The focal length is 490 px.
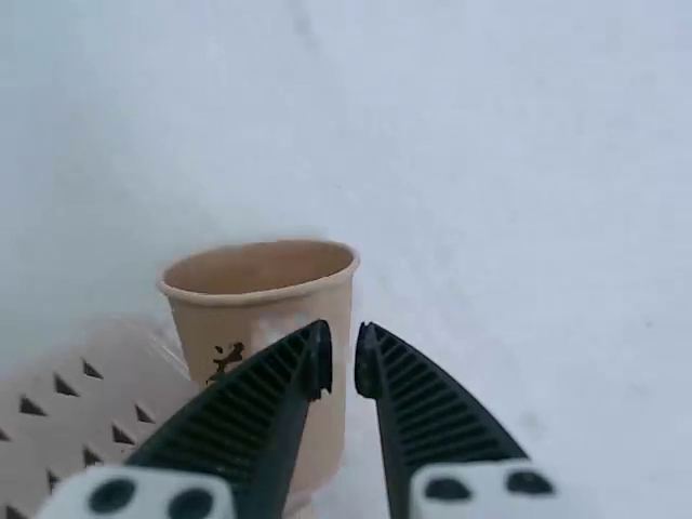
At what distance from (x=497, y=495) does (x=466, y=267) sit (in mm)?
141

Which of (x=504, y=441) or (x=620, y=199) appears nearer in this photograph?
(x=504, y=441)

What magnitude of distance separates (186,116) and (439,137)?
0.348ft

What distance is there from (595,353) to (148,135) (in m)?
0.21

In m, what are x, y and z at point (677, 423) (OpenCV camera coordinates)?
(0.142, 0.072, 0.216)

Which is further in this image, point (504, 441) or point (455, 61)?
point (455, 61)

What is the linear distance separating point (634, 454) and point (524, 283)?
9.6 cm

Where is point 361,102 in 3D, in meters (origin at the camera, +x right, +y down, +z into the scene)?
(0.002, -0.064, 0.198)

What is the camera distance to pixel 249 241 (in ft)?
0.71

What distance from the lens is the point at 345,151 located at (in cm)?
20.3

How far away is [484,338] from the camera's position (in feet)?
0.71

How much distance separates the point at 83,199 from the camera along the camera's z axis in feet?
0.72

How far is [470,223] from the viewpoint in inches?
8.09

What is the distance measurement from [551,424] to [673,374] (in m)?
0.06

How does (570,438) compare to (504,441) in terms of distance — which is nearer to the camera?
(504,441)

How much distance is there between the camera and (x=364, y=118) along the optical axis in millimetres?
199

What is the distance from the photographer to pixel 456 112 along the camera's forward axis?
196 mm

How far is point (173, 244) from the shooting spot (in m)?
0.22

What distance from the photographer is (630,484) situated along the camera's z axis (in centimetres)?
22.3

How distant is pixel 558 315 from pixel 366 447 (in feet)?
0.35

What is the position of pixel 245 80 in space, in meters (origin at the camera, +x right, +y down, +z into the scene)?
(-0.046, -0.073, 0.200)
